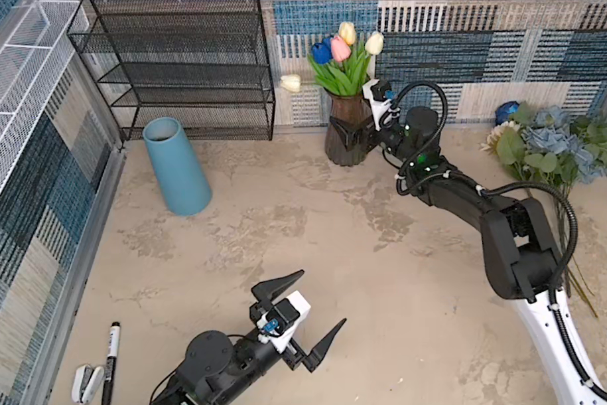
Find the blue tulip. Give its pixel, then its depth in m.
(320, 58), 0.958 m
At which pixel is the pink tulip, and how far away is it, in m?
(341, 79), 0.994 m
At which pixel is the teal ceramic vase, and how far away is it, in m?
(186, 189), 1.050 m
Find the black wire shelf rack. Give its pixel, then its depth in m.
(199, 61), 1.121 m
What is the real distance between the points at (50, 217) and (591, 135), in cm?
110.1
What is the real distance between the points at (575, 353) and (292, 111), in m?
0.81
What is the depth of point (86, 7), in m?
0.94
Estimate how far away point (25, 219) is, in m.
0.91
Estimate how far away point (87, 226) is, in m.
1.12
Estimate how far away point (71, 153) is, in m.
1.07
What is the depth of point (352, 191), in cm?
112.6
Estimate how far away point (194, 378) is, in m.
0.59
